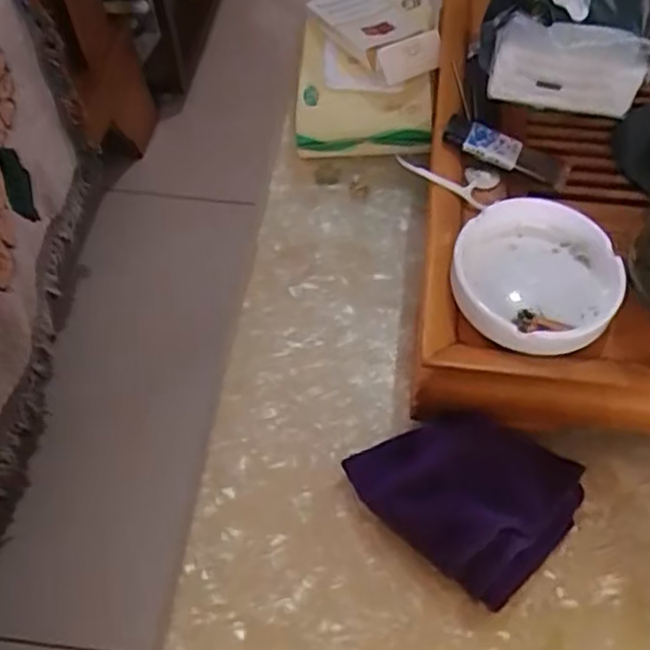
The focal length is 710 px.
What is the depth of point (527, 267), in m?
0.371
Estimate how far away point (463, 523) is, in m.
0.361
